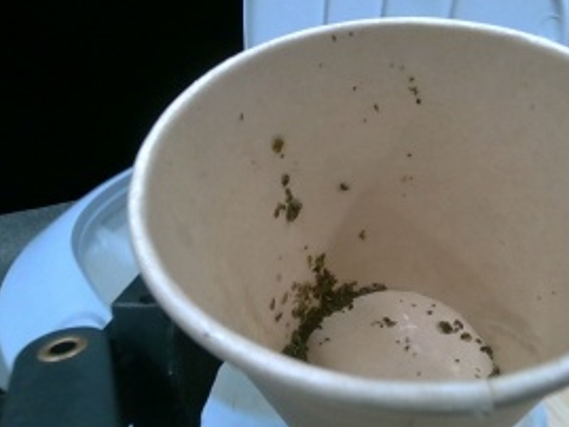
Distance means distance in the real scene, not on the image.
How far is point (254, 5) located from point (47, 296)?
0.163 m

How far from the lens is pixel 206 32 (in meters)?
1.387

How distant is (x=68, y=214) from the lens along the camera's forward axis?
23.6 centimetres

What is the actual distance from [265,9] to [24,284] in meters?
0.163

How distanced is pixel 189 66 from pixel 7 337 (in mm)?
1364

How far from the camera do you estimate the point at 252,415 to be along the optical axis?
148 mm

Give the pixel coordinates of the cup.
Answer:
[417, 218]

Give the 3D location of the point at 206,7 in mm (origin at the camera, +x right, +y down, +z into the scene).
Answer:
(-218, -587, 1337)

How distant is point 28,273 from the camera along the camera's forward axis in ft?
0.664

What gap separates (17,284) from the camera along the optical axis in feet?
0.655

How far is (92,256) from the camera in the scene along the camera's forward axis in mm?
226

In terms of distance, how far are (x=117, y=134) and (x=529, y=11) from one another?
4.950 feet

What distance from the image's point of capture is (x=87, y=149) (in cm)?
151.9

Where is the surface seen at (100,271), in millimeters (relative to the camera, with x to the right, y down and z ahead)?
(-83, 27, 223)

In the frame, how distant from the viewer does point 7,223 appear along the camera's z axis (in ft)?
5.242
